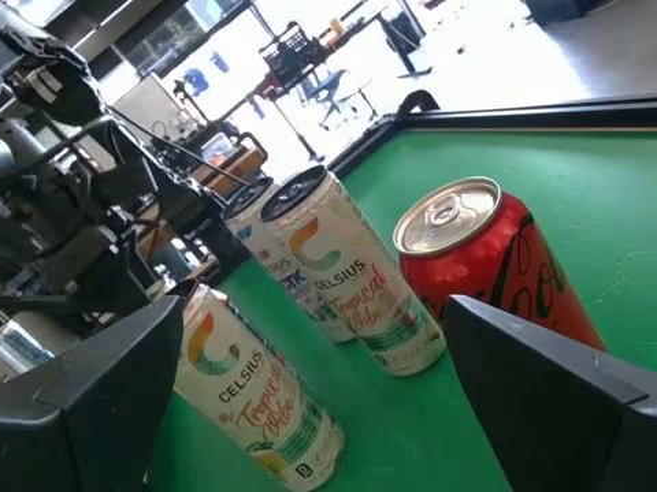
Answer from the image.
To push the red cola can near (x=471, y=245) away from the white can near (x=237, y=383), should I put my hand on the left or right side of the red cola can near (x=471, y=245), as seen from the camera?
Answer:
left
Laying a cloth over one half of the frame, right or left, which half leaves the red cola can near (x=471, y=245) covered?
Answer:
right
Does a band rising from the image's bottom edge touch the red cola can near (x=471, y=245) before it touches the white can near (x=237, y=383)?
Answer:
no
